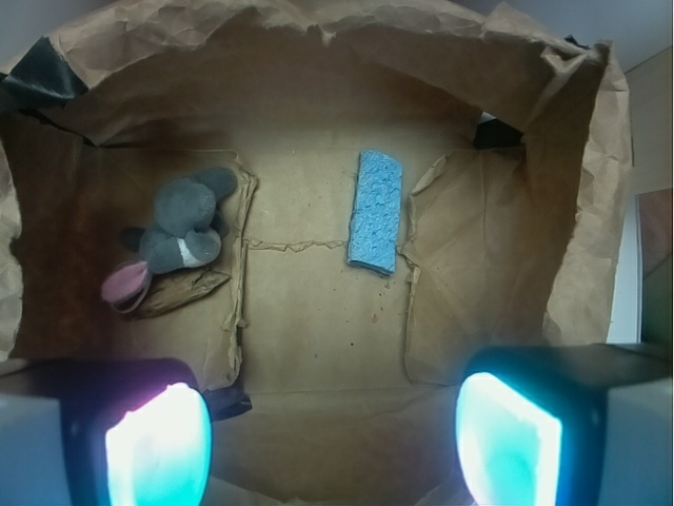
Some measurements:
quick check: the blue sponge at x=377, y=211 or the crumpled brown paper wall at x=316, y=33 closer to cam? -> the crumpled brown paper wall
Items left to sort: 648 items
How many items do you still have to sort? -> I still have 648 items to sort.
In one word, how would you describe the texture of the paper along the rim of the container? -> Crumpled
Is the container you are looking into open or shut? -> It is open at the top.
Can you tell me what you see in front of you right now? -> I see the inside of a brown paper-lined container holding a grey plush toy, a piece of wood and a textured blue block, with my two glowing gripper fingers at the bottom of the view.
